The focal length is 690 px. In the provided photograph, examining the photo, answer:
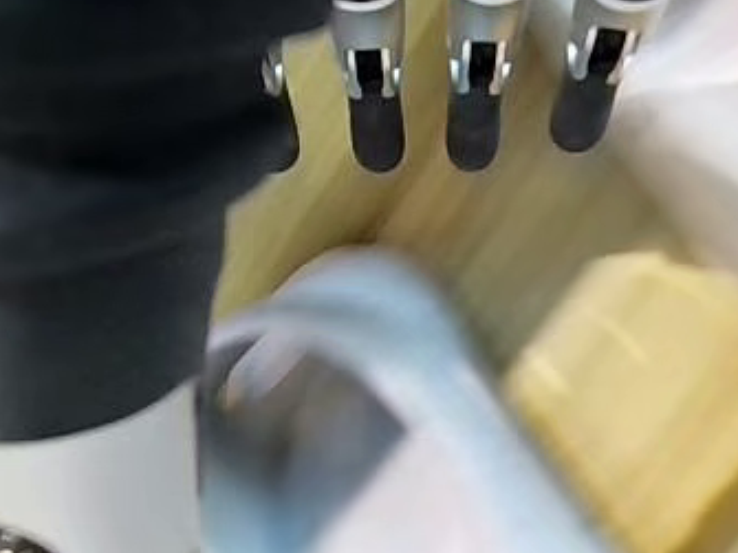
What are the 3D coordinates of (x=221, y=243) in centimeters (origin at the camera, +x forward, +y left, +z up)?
(6.5, 1.4, 0.3)

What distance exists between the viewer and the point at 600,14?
12.7cm

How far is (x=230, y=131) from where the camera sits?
2.24 inches

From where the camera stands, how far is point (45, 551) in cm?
6.5

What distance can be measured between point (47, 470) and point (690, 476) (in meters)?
0.205

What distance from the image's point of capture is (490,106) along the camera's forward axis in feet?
0.514

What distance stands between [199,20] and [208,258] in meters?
0.022

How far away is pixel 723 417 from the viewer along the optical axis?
0.680ft

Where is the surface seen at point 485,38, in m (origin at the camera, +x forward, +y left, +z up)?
(0.142, -0.023, 0.048)

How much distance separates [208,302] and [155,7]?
2.9 cm

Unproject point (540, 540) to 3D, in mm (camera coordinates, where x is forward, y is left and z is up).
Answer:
(199, -49, -76)

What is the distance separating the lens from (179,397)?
66mm

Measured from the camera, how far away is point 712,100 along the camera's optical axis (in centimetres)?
18.4

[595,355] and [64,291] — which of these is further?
[595,355]

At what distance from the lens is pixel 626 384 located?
0.203 metres

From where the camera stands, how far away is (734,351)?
19.8cm

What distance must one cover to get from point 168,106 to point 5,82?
0.011 meters
